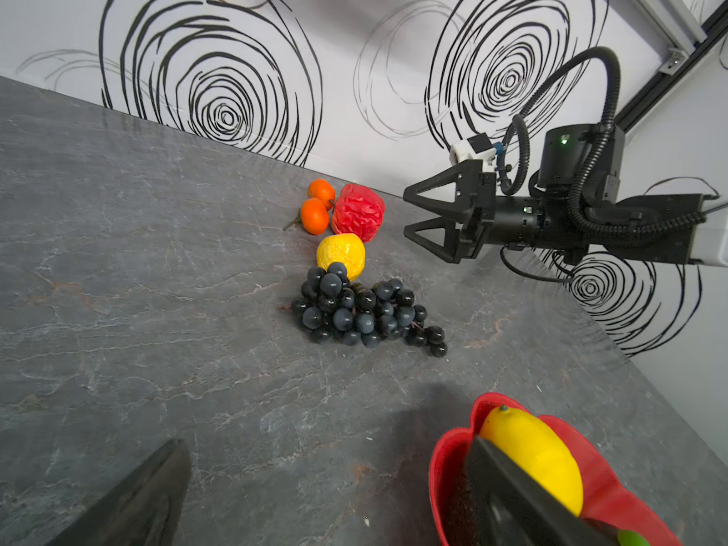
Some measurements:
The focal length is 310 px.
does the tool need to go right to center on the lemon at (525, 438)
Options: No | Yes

Yes

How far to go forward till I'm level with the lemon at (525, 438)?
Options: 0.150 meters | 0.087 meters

0.087 meters

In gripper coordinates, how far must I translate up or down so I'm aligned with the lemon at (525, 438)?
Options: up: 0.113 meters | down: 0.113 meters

down: 0.113 meters

